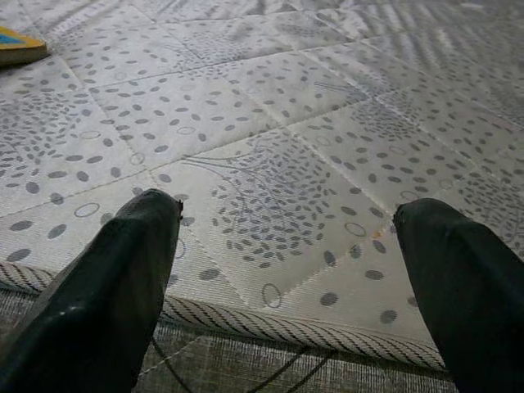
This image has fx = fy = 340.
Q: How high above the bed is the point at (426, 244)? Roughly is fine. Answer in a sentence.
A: The point at (426, 244) is 7 centimetres above the bed.
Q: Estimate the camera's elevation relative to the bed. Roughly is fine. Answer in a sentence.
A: The lens's height over the bed is 13 centimetres.
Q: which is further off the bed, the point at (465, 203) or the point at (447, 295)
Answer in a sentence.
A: Of the point at (465, 203) and the point at (447, 295), the point at (447, 295) is higher.
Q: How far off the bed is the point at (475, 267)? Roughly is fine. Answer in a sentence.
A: The point at (475, 267) is 8 centimetres above the bed.
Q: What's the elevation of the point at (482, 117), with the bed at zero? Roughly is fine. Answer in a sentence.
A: The point at (482, 117) is 0 centimetres above the bed.
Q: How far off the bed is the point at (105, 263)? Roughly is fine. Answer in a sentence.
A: Relative to the bed, the height of the point at (105, 263) is 8 centimetres.
